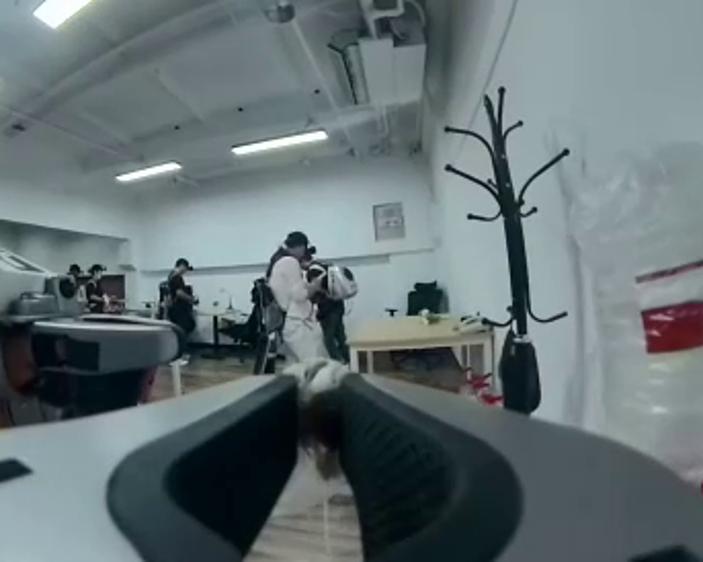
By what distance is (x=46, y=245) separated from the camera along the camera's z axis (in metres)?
3.82

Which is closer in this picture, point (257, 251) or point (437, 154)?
point (437, 154)

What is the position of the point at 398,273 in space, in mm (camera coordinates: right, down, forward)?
(749, -105, 4928)

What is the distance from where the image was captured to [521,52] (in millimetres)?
942

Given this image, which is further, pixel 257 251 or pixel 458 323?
pixel 257 251

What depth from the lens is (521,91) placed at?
1.06m

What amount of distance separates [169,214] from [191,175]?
2.889 feet

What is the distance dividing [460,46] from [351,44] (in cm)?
83.0

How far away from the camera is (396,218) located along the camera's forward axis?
190.14 inches

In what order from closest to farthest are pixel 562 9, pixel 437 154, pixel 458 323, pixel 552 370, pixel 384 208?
pixel 562 9, pixel 552 370, pixel 458 323, pixel 437 154, pixel 384 208

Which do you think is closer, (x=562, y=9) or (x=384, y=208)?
(x=562, y=9)

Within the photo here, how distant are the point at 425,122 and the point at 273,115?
2060mm

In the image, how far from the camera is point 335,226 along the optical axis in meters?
4.91

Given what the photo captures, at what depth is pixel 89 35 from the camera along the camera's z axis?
65.43 inches

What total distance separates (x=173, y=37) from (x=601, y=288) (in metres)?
3.38

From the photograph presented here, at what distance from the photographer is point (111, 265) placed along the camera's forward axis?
4855mm

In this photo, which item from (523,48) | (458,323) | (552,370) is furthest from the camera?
(458,323)

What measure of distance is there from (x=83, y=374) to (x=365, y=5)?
226.3 centimetres

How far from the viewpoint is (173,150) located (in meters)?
3.84

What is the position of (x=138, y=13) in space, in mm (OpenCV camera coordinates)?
(-1781, -2195, 1613)

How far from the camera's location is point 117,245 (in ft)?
16.11

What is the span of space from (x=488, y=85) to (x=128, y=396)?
1.90 m

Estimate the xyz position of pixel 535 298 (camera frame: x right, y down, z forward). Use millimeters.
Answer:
(820, 99, 1309)
